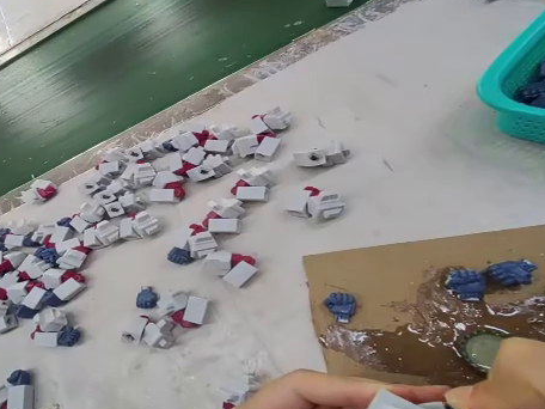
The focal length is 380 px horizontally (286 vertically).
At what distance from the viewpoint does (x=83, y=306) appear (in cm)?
30.2

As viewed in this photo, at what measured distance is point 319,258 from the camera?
294 millimetres

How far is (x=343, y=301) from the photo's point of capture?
0.263 meters

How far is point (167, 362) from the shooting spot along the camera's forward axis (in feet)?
0.874

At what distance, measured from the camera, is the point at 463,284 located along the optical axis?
26.1cm

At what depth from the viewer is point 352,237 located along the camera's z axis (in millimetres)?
299

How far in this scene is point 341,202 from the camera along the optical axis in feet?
0.978
